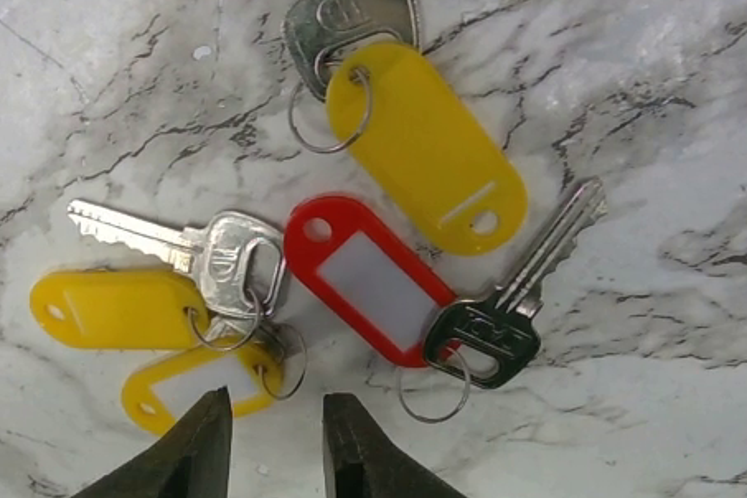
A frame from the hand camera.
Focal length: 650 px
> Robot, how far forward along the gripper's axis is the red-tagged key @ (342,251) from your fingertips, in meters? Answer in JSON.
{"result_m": 0.021}
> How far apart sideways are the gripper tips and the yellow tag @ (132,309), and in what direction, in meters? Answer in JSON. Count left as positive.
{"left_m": 0.035}
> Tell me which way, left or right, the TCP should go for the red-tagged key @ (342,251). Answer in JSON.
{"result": "right"}
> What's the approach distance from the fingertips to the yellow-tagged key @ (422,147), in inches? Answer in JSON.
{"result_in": 1.0}
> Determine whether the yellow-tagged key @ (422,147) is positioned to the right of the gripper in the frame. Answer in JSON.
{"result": true}
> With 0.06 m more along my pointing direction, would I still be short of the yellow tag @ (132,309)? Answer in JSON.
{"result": false}
